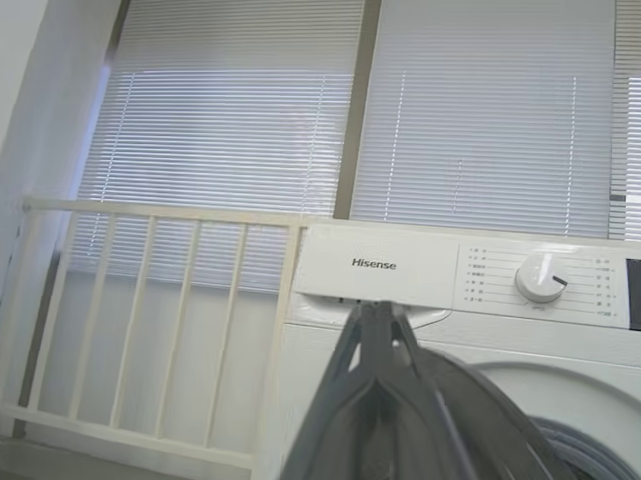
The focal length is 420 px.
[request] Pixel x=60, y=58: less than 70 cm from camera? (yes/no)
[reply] No.
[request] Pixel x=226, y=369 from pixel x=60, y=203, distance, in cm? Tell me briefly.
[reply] I get 66 cm.
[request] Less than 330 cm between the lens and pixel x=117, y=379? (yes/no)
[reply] Yes.
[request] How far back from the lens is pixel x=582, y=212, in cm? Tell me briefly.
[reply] Roughly 101 cm.
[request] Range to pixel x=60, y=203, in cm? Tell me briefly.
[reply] It's about 131 cm away.
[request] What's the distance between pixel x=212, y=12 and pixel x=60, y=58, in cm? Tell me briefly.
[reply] Around 45 cm.
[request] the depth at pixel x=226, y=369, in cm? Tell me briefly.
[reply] 126 cm or so.
